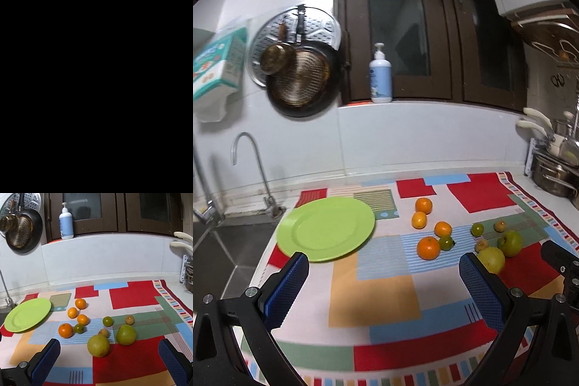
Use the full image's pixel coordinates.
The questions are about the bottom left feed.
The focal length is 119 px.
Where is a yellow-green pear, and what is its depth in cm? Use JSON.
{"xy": [98, 345], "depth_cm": 22.8}
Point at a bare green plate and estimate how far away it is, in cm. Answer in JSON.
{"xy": [28, 314], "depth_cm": 38.9}
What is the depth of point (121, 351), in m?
0.26
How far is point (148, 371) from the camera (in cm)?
20.3
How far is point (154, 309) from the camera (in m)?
0.39
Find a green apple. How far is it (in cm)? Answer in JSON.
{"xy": [126, 334], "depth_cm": 25.1}
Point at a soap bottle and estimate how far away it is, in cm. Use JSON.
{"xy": [66, 222], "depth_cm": 40.0}
